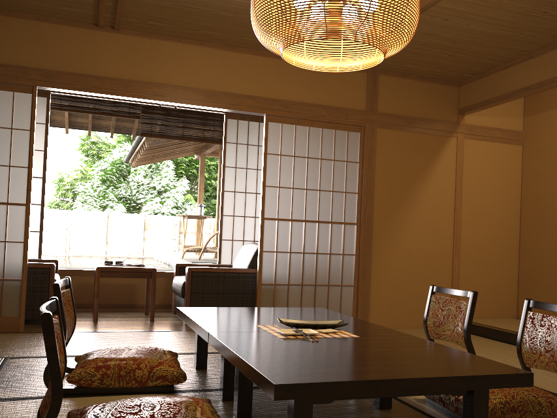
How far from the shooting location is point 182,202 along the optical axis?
18700mm

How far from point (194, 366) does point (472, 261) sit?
347 cm

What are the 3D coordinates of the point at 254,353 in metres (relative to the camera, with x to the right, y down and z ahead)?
(-0.09, 0.56, 2.23)

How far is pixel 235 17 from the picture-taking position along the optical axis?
451 centimetres

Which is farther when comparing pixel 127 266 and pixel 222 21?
pixel 127 266

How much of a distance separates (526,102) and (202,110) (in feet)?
11.7

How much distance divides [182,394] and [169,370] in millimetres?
138

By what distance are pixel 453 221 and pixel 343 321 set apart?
2.98 m

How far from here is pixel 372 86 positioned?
5591mm

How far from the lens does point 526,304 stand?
121 inches

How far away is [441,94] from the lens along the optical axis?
19.2ft

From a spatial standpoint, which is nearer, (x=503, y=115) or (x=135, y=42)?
(x=135, y=42)

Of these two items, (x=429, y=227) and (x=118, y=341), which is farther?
(x=429, y=227)

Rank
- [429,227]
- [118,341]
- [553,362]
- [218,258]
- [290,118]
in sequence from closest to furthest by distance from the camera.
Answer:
[553,362] < [118,341] < [290,118] < [429,227] < [218,258]

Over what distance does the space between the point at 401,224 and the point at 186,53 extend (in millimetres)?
2555

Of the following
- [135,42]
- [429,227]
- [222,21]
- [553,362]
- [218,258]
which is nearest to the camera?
[553,362]

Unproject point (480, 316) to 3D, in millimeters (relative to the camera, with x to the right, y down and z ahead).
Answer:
(2093, 1110, 5901)

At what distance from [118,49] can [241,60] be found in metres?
1.05

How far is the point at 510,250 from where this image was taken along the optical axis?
19.9ft

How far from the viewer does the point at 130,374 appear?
2.87 metres

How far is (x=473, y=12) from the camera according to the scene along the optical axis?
4.16 metres

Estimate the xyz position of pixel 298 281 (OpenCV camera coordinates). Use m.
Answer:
(0.29, 1.04, 8.24)

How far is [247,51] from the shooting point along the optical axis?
17.1 feet
